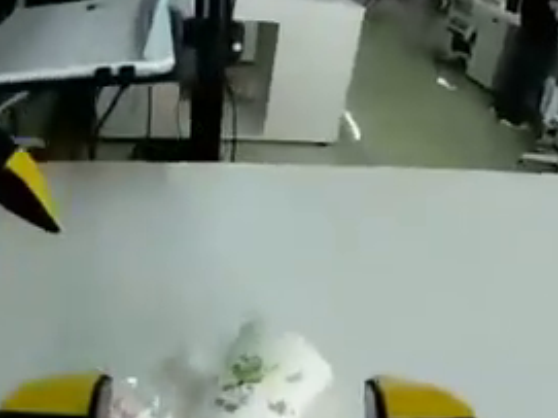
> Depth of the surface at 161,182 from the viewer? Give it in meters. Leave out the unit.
0.498
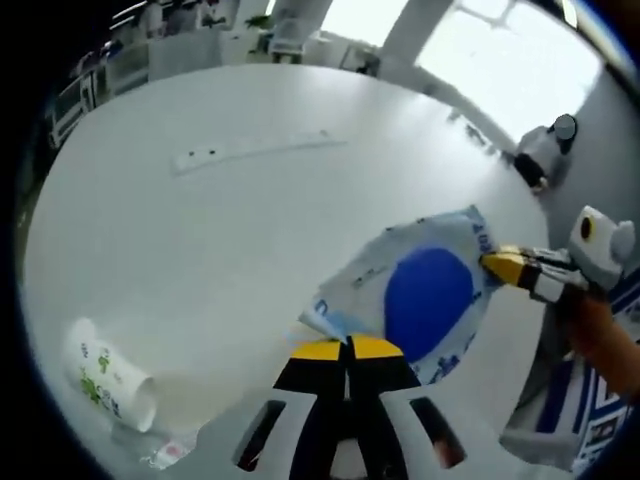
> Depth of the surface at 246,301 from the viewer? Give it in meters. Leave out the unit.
0.172
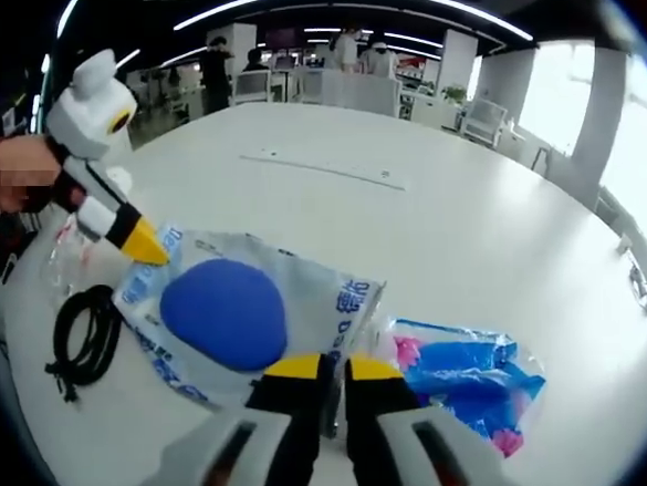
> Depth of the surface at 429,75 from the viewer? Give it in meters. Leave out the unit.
3.808
